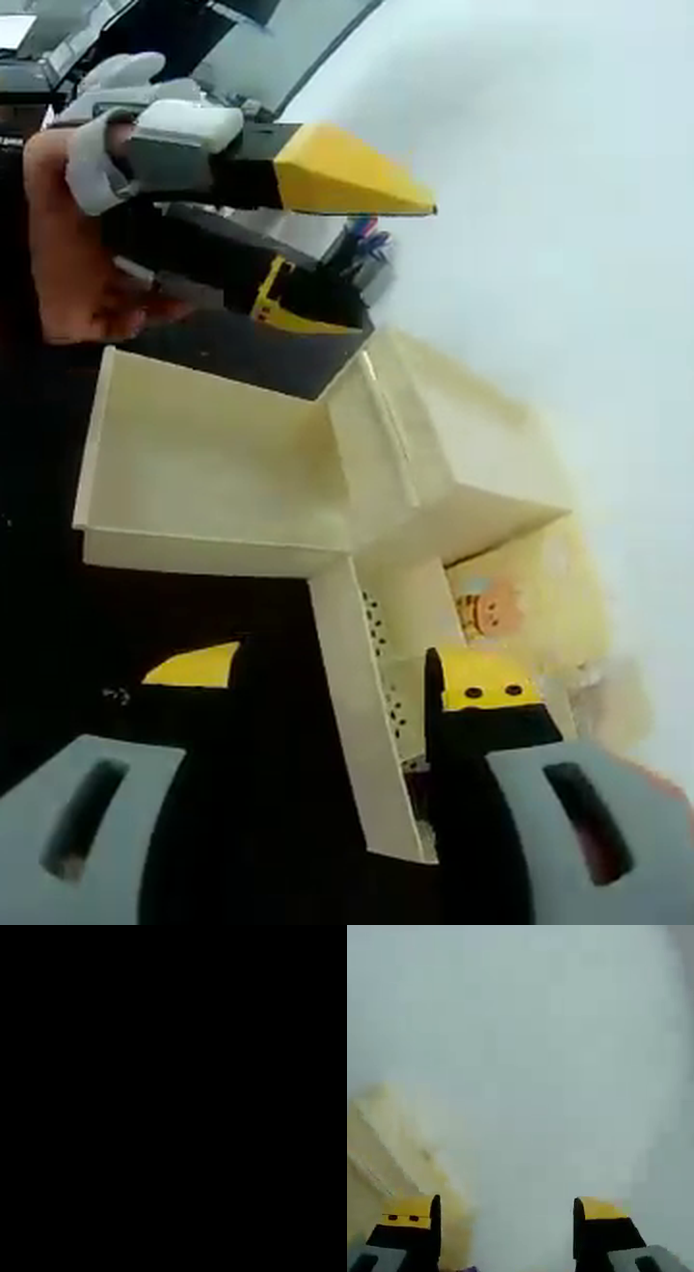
depth margin point (x=626, y=944) over the white desk at (x=528, y=1015)	10cm
depth margin point (x=553, y=1015) over point (x=459, y=930)	14cm
depth margin point (x=553, y=980) over point (x=462, y=931)	12cm
distance between point (x=626, y=944) and the white desk at (x=528, y=1015)	49cm
distance from camera to point (x=658, y=1215)	67cm
